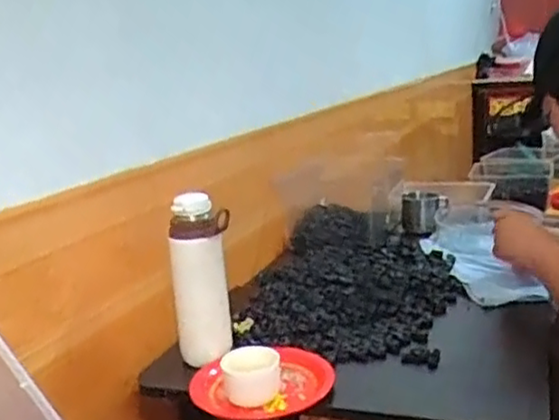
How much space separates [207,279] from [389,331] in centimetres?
27.2

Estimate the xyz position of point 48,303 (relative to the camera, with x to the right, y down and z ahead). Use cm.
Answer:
(-27.4, 11.1, 80.5)

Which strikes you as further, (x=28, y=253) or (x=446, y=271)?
(x=446, y=271)

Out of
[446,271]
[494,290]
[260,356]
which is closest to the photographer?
[260,356]

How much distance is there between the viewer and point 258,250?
1.379 metres

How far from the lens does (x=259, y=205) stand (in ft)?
4.145

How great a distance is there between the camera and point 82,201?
85.1 centimetres

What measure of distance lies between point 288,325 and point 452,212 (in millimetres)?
599

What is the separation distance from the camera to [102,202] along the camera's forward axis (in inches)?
34.55

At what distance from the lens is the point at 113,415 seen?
919 mm

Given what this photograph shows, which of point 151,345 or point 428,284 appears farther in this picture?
point 428,284

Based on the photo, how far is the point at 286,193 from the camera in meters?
1.455

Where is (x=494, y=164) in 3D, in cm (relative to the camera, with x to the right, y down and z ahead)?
(87.4, -18.6, 272.8)

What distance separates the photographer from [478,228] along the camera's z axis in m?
1.361

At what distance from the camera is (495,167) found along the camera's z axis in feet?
8.807

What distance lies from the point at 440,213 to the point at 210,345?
69.7 centimetres

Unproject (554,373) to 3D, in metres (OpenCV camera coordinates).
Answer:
(0.376, 0.224, 0.916)

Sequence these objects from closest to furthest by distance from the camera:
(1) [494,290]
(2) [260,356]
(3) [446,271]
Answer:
(2) [260,356] < (1) [494,290] < (3) [446,271]

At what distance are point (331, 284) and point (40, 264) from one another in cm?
43.9

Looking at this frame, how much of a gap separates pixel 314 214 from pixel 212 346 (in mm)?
547

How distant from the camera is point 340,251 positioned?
115.1cm

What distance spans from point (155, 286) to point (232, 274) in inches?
19.88

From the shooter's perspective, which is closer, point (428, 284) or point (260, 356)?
point (260, 356)
